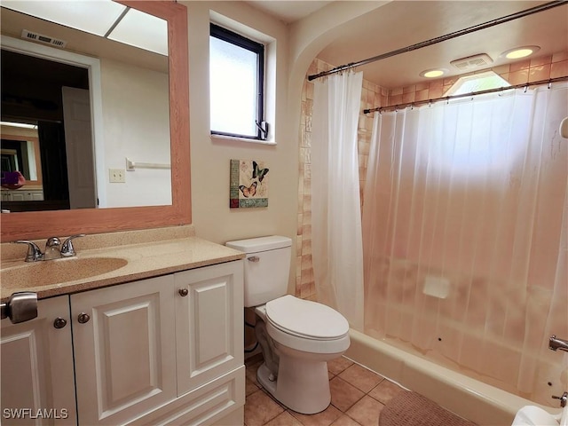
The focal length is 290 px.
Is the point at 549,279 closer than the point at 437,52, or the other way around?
the point at 549,279

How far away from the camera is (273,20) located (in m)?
1.91

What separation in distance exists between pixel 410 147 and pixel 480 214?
0.65m

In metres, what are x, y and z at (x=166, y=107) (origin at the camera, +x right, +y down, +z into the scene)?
(-0.62, -0.55, 1.54)

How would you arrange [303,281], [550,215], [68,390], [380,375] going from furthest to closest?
1. [303,281]
2. [380,375]
3. [550,215]
4. [68,390]

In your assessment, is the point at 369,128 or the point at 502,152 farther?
the point at 369,128

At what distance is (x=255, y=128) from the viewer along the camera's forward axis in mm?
2043

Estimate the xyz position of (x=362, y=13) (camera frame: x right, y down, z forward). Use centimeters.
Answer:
(42, -105, 155)

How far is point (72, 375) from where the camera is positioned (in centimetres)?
96

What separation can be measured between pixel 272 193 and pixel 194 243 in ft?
2.33

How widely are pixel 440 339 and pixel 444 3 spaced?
6.51 feet

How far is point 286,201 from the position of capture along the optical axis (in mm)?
2133

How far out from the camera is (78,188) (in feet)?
4.45

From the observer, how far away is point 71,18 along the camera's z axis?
1.30 meters

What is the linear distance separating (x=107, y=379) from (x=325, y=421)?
109 cm

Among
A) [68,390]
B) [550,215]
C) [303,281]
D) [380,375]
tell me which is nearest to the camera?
[68,390]

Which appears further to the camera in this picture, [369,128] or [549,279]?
[369,128]

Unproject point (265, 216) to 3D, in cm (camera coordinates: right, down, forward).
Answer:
(-13, 2, 203)

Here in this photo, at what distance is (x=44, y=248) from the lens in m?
1.23

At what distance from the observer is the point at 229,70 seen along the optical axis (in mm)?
1898

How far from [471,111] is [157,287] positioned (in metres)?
2.02

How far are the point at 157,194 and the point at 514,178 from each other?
2.01m

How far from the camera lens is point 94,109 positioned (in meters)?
1.39
